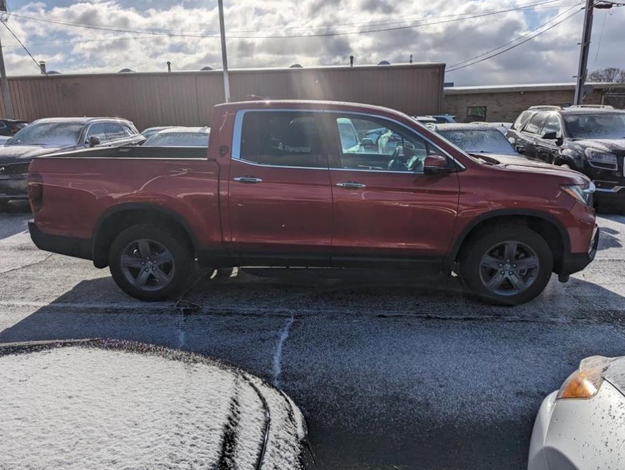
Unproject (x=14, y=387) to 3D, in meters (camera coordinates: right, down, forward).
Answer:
(-1.27, 0.65, 1.99)

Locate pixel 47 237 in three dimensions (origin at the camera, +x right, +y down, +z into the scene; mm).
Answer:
(-2719, 25, 4785)

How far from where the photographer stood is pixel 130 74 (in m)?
25.4

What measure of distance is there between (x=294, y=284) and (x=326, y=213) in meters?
1.30

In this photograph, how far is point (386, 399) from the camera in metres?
3.11

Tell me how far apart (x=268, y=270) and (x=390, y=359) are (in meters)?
1.67

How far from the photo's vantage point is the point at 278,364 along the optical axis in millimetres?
3570

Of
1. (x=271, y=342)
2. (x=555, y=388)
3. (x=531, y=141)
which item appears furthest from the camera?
(x=531, y=141)

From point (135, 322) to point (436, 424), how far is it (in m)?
2.85

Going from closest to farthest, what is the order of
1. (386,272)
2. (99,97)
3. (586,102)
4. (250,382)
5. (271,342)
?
(250,382)
(271,342)
(386,272)
(99,97)
(586,102)

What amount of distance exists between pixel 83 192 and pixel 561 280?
4.83m

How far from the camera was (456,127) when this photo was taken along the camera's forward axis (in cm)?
978

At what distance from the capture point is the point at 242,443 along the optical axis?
1.87 meters

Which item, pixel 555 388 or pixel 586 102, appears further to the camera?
pixel 586 102

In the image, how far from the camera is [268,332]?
13.5ft

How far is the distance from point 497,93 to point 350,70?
38.8ft

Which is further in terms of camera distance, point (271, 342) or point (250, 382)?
point (271, 342)

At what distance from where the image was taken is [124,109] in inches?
1024

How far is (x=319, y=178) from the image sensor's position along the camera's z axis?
4380 millimetres

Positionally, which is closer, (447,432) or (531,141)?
(447,432)

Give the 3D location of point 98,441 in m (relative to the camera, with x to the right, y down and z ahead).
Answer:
(-0.75, 0.73, 1.64)

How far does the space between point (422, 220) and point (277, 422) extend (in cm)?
264

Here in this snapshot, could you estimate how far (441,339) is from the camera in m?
3.98
